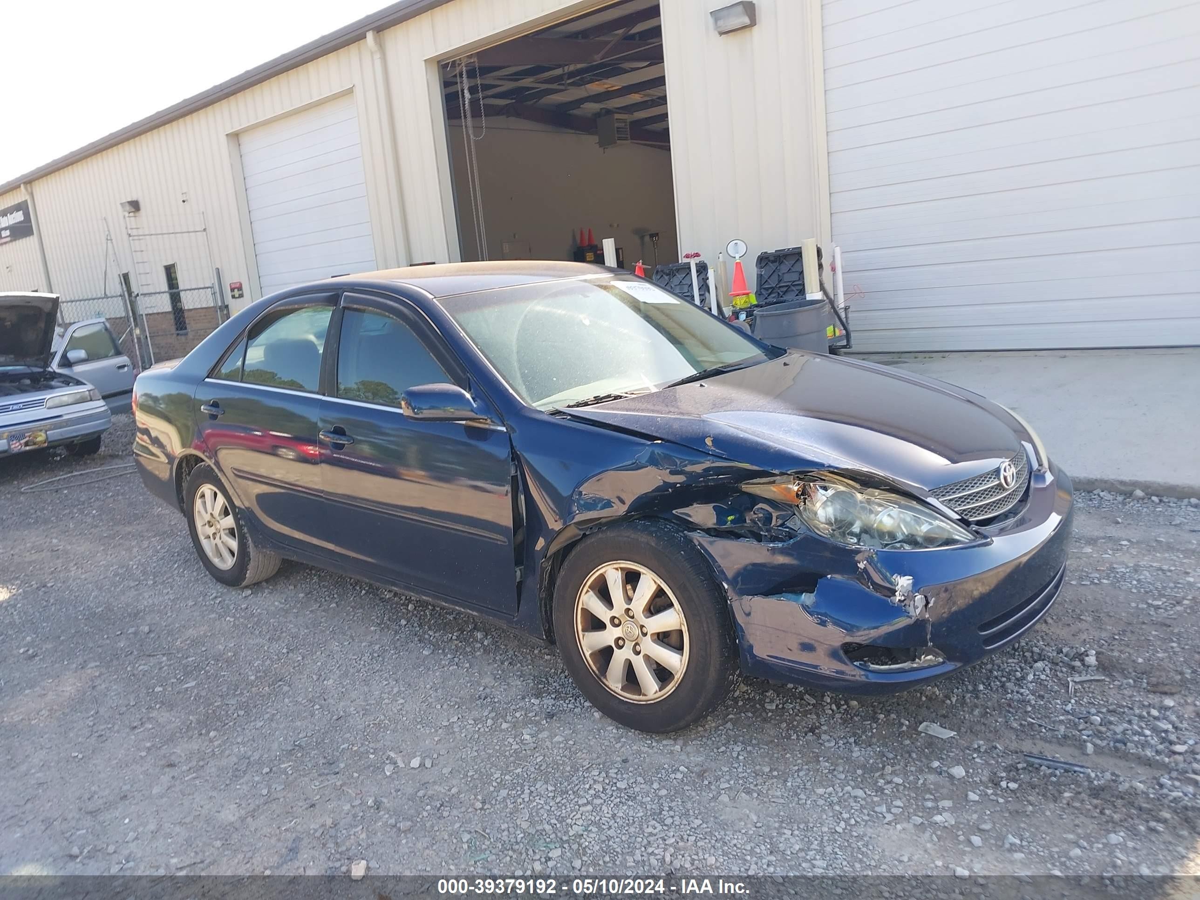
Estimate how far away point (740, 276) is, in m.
8.289
